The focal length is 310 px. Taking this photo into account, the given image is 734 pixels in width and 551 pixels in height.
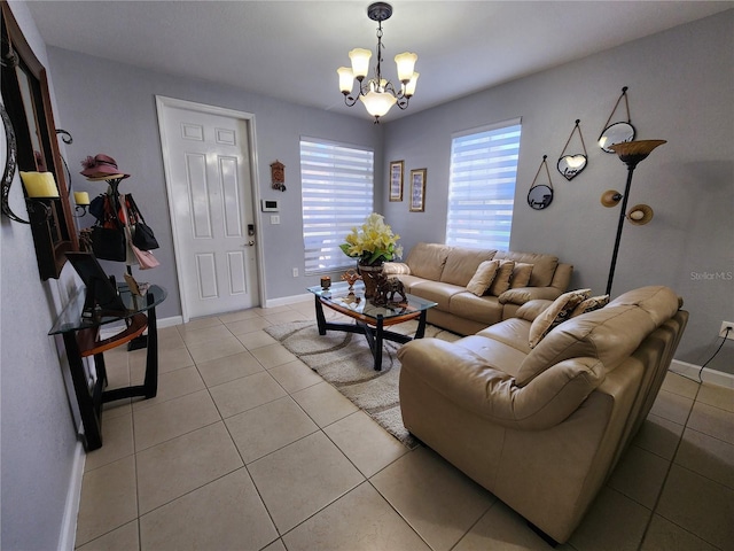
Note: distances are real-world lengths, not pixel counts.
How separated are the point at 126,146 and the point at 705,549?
4.58 metres

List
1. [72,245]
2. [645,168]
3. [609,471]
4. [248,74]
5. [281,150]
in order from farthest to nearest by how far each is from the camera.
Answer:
[281,150] > [248,74] > [645,168] > [72,245] > [609,471]

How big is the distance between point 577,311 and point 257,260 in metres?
3.39

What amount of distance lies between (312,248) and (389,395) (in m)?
2.71

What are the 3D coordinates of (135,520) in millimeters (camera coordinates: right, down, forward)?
(-966, 1023, 1275)

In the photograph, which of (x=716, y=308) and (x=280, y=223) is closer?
(x=716, y=308)

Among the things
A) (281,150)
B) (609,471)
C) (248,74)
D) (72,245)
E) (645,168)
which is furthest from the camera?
(281,150)

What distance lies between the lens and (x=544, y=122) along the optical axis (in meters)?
3.00

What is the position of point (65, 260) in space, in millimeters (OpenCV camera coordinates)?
(-1689, -87, 1712)

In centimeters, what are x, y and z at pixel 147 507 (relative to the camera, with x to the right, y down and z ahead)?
(-96, 101, 133)

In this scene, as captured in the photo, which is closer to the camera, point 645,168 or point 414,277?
point 645,168

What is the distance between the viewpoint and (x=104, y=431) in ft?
5.81

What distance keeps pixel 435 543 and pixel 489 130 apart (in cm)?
368

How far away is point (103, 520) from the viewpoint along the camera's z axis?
4.17ft

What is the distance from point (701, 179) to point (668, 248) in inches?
20.4

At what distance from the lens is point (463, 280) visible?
348 cm

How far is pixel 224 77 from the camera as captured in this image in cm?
308

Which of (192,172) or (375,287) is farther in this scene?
(192,172)

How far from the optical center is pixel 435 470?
1.52 metres

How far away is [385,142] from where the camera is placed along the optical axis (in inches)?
186

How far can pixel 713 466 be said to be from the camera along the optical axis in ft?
5.13

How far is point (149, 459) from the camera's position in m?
1.58

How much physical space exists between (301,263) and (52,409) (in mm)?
3065
